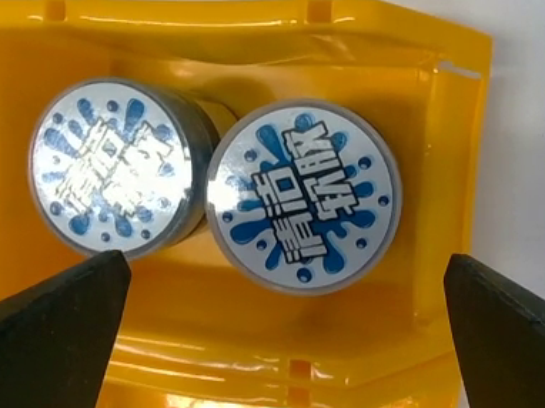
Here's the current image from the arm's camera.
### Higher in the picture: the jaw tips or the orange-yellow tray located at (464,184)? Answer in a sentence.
The orange-yellow tray located at (464,184) is higher in the picture.

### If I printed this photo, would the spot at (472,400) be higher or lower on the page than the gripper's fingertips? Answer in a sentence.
In the photo, the spot at (472,400) appears lower than the gripper's fingertips.

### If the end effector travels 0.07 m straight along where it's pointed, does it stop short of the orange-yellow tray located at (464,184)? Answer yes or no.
no

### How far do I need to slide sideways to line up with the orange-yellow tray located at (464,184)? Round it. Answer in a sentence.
To be in line with the orange-yellow tray located at (464,184), the fingertips should slide 6 cm to the right.

